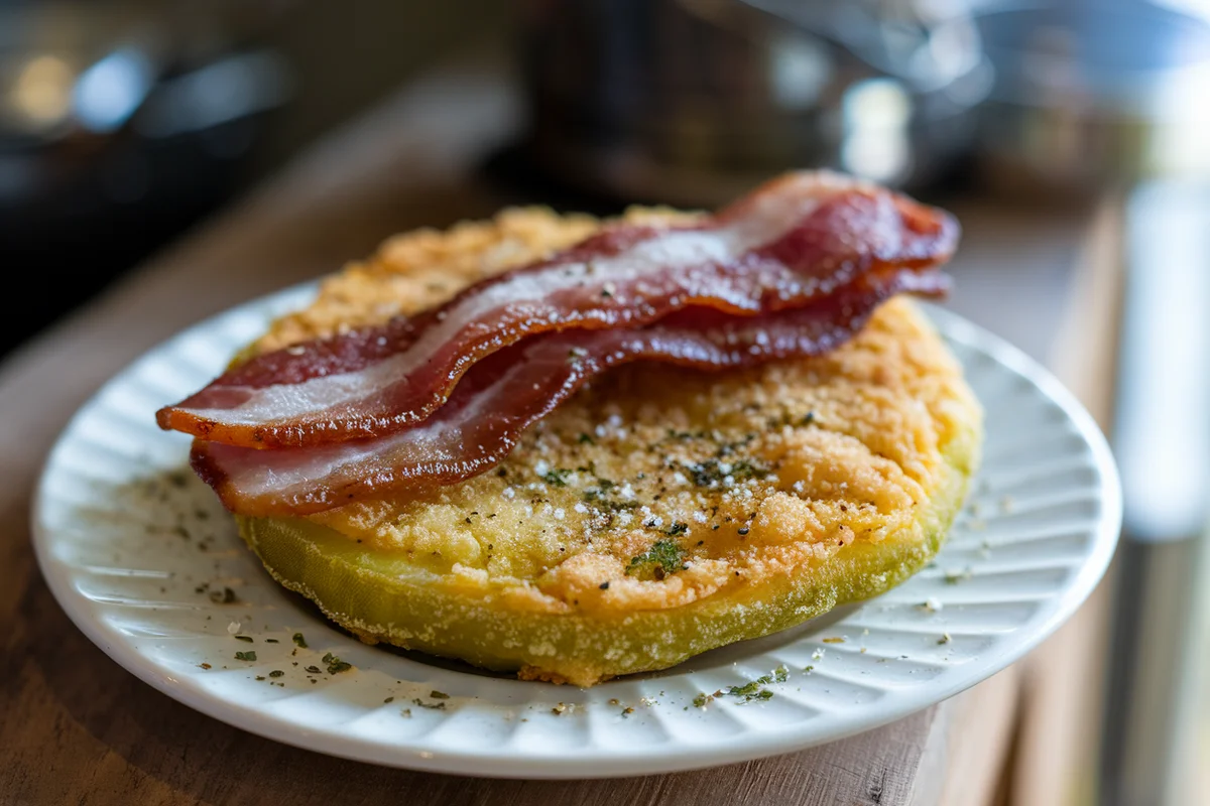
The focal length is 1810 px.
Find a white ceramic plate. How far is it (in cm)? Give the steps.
Position in the image: (490, 722)
Edge pixels: (54, 592), (1078, 599)
Size in pixels = √((1078 − 54)² + (599 − 592)²) = 1024 px
Real size ≈ 14.4 cm
Distance from the camera = focal length × real size / size in pixels = 1810 × 14.4 / 1024 = 25.5 cm
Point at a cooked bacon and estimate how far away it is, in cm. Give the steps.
Position in the image: (575, 294)
Edge pixels: (163, 426), (944, 216)
Size in pixels = √((944 − 163)² + (426 − 216)²) = 809 px
Real size ≈ 12.9 cm
Distance from the camera = focal length × real size / size in pixels = 1810 × 12.9 / 809 = 28.9 cm
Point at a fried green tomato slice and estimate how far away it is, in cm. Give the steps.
Position in the image: (636, 489)
Edge pixels: (237, 519), (975, 464)
Size in pixels = √((975 − 237)² + (519 − 464)²) = 740 px
Real size ≈ 10.7 cm
Distance from the camera = focal length × real size / size in pixels = 1810 × 10.7 / 740 = 26.2 cm
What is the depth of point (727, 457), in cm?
27.5
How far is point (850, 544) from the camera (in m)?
0.255
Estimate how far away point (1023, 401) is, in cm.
31.1
